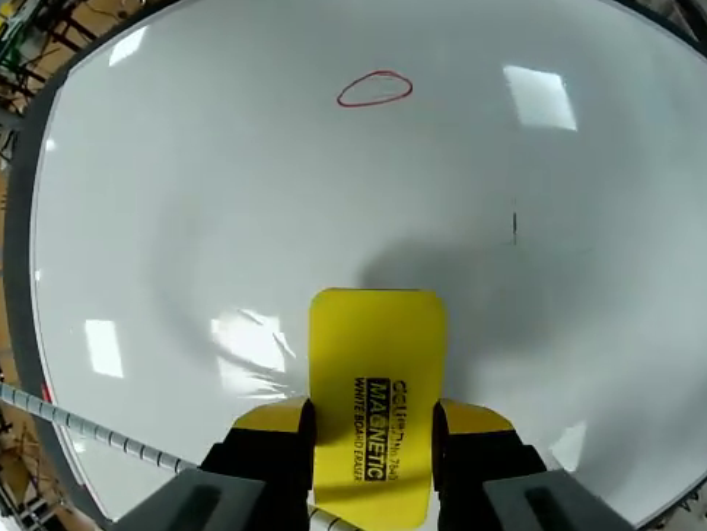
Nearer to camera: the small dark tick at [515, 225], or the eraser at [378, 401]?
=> eraser
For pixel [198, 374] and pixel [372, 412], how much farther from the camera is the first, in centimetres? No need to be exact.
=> 7
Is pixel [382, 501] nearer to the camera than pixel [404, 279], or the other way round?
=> pixel [382, 501]
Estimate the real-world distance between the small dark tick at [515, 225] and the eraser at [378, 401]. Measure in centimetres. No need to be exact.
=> 12
